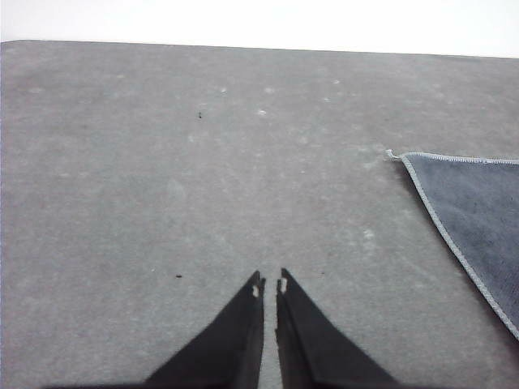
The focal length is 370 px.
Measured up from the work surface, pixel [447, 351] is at 0.0 cm.
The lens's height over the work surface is 20.5 cm.
